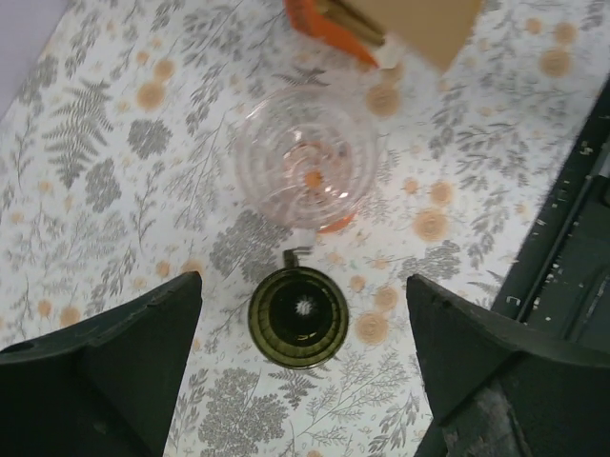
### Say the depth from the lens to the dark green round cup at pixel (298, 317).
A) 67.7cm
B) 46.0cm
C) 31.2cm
B

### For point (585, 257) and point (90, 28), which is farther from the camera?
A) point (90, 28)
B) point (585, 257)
A

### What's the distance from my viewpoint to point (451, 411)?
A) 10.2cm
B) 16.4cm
A

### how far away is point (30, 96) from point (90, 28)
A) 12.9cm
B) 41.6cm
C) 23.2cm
A

